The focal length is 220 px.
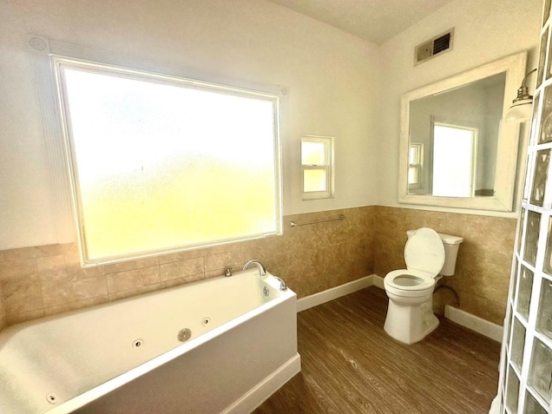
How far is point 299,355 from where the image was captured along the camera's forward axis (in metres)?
1.62

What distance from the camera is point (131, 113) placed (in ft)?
4.99

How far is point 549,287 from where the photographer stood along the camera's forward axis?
761 mm

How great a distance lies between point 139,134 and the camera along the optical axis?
154 centimetres

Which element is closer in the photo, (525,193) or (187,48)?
(525,193)

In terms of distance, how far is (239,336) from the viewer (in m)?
1.23

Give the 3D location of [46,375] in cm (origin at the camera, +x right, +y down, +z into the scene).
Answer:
(-126, 92, 121)

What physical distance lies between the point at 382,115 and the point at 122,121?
2.51 m

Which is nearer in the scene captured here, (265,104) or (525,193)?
(525,193)

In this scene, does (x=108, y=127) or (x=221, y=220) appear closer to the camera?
(x=108, y=127)

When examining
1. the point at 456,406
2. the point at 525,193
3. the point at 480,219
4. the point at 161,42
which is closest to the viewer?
the point at 525,193

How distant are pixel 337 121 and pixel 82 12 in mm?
2047

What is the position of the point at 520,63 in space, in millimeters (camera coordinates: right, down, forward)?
(1697, -996, 1525)

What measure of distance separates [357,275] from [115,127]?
107 inches

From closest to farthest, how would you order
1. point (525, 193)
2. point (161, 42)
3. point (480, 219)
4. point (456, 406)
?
point (525, 193) < point (456, 406) < point (161, 42) < point (480, 219)

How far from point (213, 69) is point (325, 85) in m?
1.09

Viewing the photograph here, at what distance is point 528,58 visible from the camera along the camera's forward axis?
151 centimetres

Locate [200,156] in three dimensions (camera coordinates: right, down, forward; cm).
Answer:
(-61, -41, 177)

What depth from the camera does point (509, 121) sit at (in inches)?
53.1

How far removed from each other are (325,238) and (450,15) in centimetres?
222

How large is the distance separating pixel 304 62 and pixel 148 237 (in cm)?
201

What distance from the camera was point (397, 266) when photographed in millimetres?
2458

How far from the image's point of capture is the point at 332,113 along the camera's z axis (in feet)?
7.35
